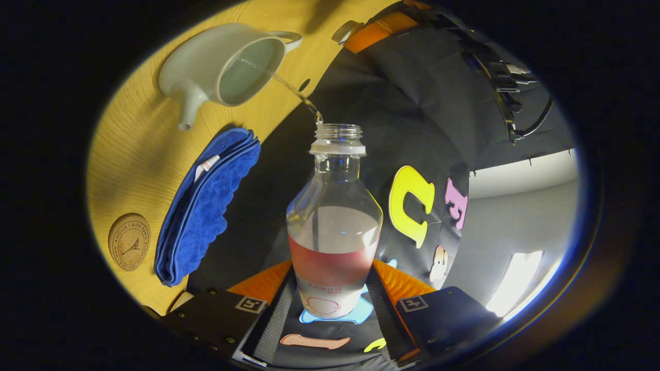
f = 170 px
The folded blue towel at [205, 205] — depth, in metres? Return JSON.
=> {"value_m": 0.199}
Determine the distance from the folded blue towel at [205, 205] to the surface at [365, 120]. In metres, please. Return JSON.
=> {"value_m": 0.527}
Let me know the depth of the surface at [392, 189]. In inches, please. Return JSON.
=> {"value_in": 21.7}
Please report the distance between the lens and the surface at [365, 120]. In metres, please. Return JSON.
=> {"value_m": 0.509}
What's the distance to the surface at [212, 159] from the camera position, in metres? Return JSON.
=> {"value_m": 0.180}
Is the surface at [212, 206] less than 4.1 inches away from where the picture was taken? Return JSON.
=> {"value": false}
